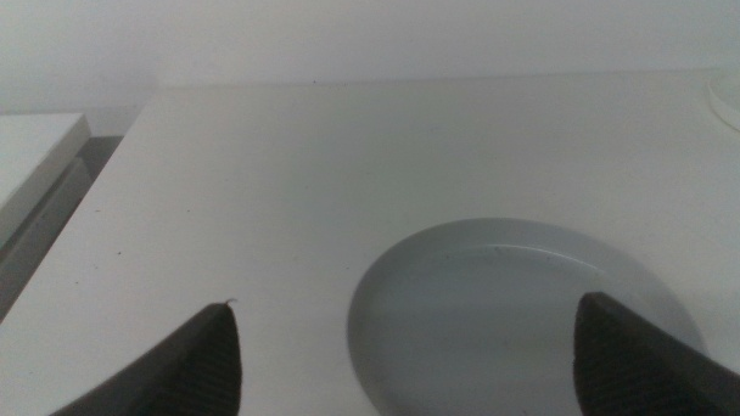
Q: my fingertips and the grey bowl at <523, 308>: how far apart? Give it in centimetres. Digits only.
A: 21.9
